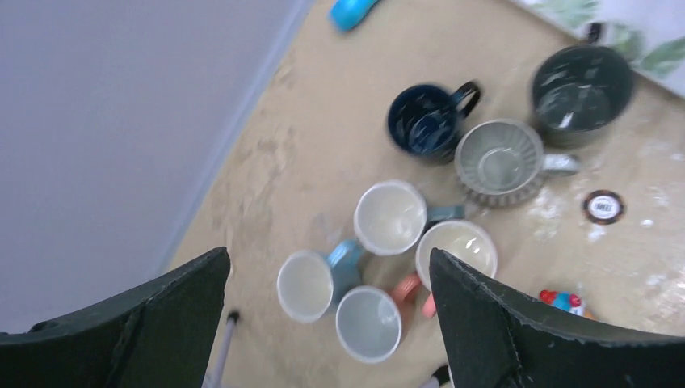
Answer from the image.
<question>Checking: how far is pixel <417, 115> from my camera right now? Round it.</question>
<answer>46 centimetres</answer>
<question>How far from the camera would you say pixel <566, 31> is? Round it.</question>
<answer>43 centimetres</answer>
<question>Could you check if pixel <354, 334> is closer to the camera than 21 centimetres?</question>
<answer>nope</answer>
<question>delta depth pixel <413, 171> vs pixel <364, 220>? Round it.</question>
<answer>9 centimetres</answer>
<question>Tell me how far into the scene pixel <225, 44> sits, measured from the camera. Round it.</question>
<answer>58 centimetres</answer>
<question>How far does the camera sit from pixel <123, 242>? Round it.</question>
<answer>64 centimetres</answer>
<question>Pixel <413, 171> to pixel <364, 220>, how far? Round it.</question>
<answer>13 centimetres</answer>
